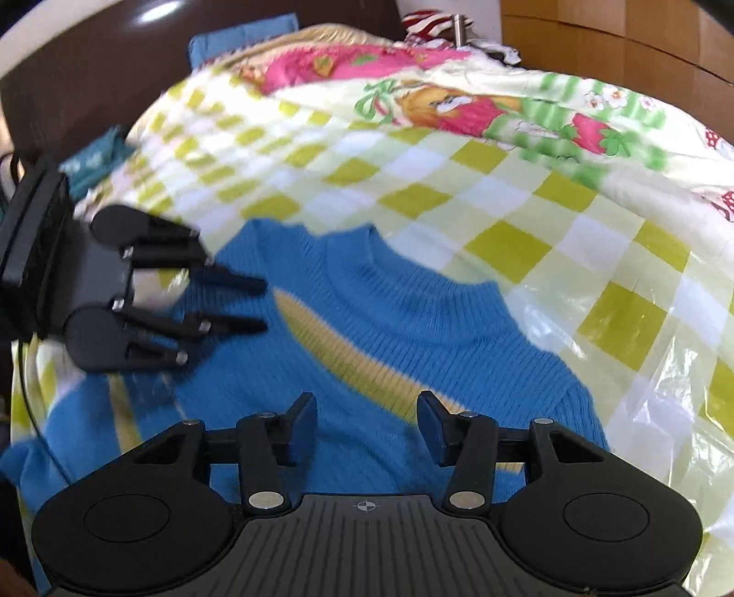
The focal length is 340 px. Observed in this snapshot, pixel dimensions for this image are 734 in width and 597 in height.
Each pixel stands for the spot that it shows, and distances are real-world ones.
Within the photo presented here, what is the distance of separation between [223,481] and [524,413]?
17.3cm

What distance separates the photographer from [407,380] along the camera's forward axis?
0.206 meters

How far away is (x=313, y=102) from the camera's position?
57.7cm

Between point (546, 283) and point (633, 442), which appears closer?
point (633, 442)

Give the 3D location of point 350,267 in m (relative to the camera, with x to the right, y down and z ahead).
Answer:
(-0.014, -0.040, 0.267)

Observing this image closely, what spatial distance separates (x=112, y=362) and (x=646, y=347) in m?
0.345

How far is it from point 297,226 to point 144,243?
0.143 m

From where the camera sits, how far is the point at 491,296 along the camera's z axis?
0.222 meters

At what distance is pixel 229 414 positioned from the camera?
206mm

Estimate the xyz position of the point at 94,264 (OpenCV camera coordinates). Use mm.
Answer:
(-182, -36, 172)

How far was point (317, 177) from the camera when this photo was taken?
39.8 centimetres

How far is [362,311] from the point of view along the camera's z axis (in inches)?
9.56

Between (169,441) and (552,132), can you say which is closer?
(169,441)

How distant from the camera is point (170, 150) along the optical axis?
607 millimetres

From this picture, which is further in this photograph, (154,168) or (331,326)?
(154,168)

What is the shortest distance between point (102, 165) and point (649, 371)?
1.114 metres

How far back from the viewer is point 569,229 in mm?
259

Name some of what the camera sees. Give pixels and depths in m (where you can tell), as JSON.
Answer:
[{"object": "blue sweater", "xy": [413, 331], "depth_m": 0.225}, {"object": "checked bedspread", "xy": [505, 202], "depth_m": 0.299}, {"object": "dark headboard", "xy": [92, 78]}]
